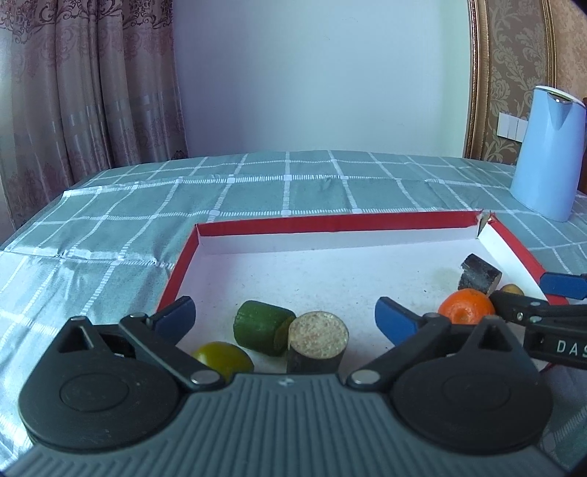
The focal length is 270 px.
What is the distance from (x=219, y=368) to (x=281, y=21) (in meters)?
1.136

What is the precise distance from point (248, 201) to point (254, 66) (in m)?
0.869

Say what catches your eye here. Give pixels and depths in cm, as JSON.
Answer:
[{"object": "red-rimmed tray", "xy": [367, 222], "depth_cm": 25.7}, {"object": "yellow-green round fruit", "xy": [222, 356], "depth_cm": 13.4}, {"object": "green cylinder", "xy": [262, 327], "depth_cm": 15.8}, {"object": "tan-faced dark stub", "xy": [316, 343], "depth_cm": 13.7}]

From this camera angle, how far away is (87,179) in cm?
53.2

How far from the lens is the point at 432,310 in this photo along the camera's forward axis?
0.626 feet

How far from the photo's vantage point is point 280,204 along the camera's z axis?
0.360 meters

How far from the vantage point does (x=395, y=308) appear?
114 mm

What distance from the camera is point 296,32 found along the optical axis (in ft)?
2.776

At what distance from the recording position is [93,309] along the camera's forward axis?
19.6cm

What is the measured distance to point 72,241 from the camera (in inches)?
11.48

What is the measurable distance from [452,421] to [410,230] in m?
0.244

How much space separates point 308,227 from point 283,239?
0.084 feet

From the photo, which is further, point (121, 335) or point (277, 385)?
point (121, 335)

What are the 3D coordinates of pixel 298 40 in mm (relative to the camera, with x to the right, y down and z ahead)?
(49, -735, 863)

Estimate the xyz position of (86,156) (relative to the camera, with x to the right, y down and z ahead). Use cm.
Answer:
(-63.1, -24.0, 67.0)

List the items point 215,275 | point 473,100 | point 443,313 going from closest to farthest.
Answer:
point 443,313
point 215,275
point 473,100

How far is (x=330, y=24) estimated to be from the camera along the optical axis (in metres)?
0.797

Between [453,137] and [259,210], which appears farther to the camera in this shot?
[453,137]
